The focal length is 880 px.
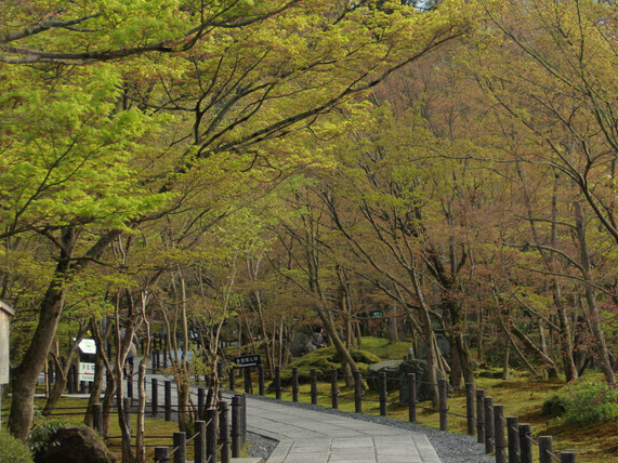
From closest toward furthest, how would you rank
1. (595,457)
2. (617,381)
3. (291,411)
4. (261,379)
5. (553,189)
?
(595,457) < (617,381) < (553,189) < (291,411) < (261,379)

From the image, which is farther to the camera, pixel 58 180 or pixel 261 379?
pixel 261 379

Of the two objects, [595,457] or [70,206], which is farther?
[595,457]

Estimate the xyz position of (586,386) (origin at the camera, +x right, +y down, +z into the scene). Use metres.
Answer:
(5.26, 2.95, 16.56)

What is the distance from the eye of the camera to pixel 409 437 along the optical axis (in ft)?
53.4

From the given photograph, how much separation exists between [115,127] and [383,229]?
12133 mm

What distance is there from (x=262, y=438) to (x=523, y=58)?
892 cm

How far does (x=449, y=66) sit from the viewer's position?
2123 centimetres

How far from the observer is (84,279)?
13134 millimetres

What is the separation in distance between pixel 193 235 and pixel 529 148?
7249 millimetres

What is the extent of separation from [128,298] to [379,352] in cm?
2096

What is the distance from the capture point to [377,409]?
885 inches

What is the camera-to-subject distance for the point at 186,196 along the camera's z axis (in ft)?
44.2

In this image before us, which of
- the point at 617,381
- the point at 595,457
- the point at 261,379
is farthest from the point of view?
the point at 261,379

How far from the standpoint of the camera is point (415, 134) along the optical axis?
742 inches

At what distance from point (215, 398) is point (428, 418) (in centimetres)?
496

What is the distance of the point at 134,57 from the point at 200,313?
10243 mm

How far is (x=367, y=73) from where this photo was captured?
13.7 meters

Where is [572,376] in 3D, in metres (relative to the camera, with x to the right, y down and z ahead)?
(6.74, 3.73, 22.36)

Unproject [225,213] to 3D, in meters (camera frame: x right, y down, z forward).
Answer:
(-1.56, -0.33, 16.55)

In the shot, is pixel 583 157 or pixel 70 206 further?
pixel 583 157

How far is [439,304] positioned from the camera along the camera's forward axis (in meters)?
25.1

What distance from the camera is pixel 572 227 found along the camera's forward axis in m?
19.9
